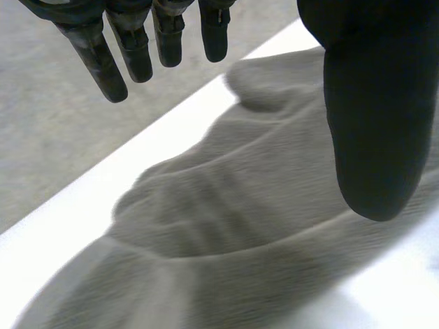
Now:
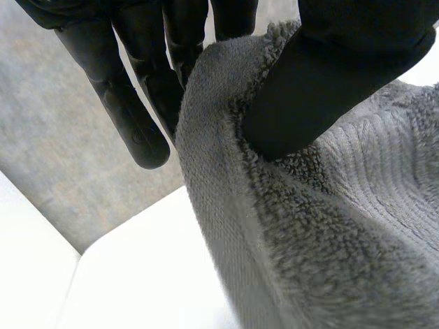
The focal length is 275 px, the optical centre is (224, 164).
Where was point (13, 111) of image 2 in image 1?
out of view
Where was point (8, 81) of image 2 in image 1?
out of view
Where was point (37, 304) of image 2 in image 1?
out of view
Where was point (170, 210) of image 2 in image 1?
[30, 226]
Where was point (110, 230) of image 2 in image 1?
out of view
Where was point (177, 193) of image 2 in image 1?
[43, 207]
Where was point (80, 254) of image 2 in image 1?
out of view
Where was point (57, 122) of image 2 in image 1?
out of view
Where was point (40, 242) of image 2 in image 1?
out of view
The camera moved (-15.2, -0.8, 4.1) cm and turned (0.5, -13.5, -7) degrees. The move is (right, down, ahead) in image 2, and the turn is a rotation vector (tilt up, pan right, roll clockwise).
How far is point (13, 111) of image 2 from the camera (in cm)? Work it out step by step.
Same point in image 1: out of view, so can't triangulate
Depth ≈ 53.0 cm
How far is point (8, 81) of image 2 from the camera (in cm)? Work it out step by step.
Same point in image 1: out of view, so can't triangulate
Depth ≈ 51.5 cm
